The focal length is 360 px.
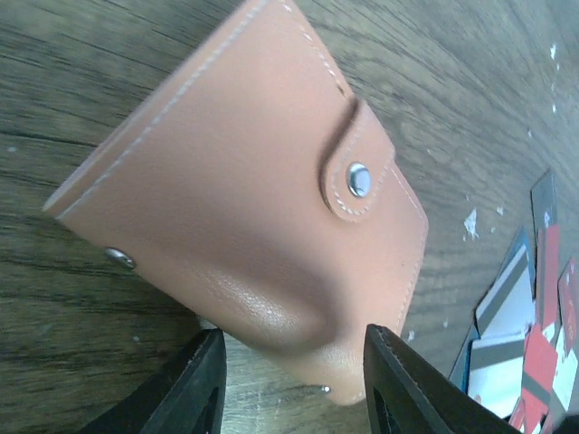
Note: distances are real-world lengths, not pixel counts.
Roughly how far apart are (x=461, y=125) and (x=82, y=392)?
0.651 ft

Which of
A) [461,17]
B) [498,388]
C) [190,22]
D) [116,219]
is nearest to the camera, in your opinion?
[116,219]

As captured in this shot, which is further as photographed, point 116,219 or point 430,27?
point 430,27

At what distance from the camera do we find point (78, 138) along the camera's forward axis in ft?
0.252

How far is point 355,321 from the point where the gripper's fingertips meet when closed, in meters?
0.022

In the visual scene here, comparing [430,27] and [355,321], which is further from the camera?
[430,27]

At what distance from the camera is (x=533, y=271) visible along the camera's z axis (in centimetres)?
27.1

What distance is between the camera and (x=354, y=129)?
10.2cm

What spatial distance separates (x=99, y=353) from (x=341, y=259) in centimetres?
6.5

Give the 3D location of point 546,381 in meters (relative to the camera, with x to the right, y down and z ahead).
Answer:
(0.218, 0.138, 0.301)

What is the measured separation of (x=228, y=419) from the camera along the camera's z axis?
104 mm

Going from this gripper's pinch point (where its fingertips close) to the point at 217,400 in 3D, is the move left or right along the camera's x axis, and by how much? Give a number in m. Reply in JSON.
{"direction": "left", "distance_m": 0.020}

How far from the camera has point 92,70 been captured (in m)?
0.078

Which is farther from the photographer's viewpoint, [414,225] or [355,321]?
[414,225]

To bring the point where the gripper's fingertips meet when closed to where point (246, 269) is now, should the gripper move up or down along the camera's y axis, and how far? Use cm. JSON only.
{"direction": "up", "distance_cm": 2.3}

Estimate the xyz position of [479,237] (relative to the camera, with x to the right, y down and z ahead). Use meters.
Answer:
(0.111, 0.010, 0.209)

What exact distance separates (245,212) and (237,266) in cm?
1.3

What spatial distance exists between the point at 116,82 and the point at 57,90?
1.2 centimetres

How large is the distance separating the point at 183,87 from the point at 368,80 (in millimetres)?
89

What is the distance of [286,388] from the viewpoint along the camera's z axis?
11.8 cm

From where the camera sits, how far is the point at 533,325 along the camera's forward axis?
27.2cm

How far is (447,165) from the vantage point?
181 millimetres

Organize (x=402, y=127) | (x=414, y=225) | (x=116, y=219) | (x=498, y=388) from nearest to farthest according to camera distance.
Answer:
(x=116, y=219)
(x=414, y=225)
(x=402, y=127)
(x=498, y=388)

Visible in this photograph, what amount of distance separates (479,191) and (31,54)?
0.212m

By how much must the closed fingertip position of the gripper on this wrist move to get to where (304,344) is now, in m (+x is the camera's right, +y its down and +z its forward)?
(0.002, -0.001, 0.000)

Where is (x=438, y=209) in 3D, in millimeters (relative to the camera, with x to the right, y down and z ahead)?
(72, -5, 176)

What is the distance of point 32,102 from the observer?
0.235 feet
